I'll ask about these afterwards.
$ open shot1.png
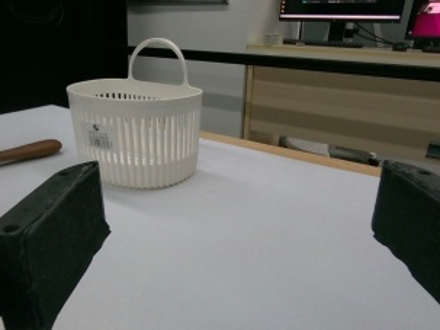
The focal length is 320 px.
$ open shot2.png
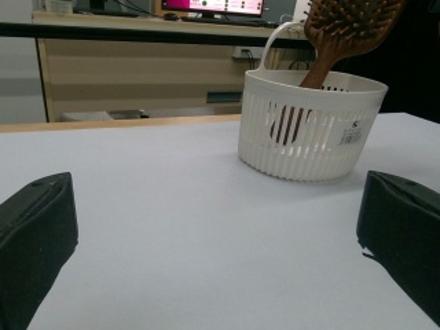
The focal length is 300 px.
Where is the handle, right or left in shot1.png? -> left
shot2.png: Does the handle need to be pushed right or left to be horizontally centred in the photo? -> left
